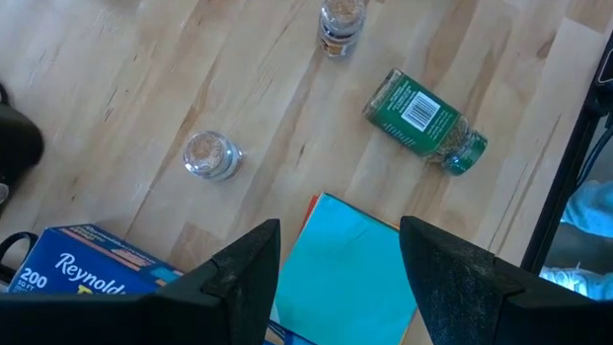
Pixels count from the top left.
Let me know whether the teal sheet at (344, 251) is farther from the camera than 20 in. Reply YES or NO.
NO
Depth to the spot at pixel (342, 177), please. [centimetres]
31.7
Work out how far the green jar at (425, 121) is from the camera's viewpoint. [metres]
0.278
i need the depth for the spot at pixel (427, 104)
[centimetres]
27.9
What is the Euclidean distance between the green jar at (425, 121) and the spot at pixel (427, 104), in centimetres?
1.5
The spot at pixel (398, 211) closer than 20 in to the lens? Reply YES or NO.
YES
